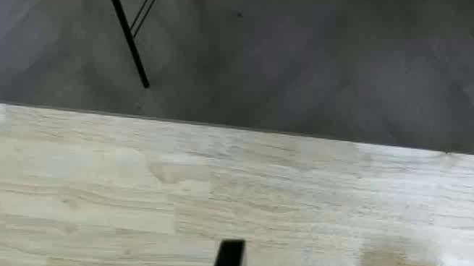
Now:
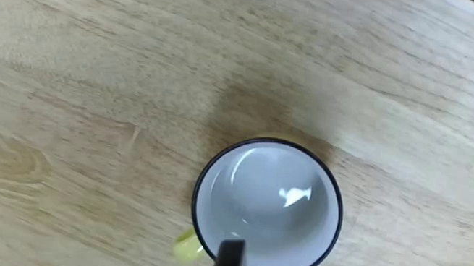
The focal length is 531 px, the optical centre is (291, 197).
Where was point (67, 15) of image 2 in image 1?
[256, 242]
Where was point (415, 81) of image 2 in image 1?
out of view
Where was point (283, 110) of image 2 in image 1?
[402, 257]
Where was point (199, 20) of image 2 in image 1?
[334, 221]
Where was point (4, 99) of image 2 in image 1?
out of view
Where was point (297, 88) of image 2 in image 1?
[407, 241]
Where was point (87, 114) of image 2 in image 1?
out of view
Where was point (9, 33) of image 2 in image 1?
hidden
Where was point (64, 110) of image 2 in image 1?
out of view
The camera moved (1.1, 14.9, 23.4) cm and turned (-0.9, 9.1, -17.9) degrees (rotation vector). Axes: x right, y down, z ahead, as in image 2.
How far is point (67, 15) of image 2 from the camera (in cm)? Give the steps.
In image 1: (256, 242)
Lens distortion: small
Corrected for the turn = (256, 242) rotated by (0.9, -9.1, 17.9) degrees = (160, 208)
Disparity in y = 208 - 15 = 193 px
Pixels from centre = 208 - 197 = 11 px
Depth = (focal length * move down - pixels from centre * move ahead) / disparity = (531 * 14.9 - 11 * 23.4) / 193 = (7911.9 - 257.4) / 193 = 7654.5 / 193 = 39.7 cm
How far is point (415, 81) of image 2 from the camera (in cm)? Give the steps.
In image 1: out of view, so can't triangulate
Estimated depth: about 40.0 cm
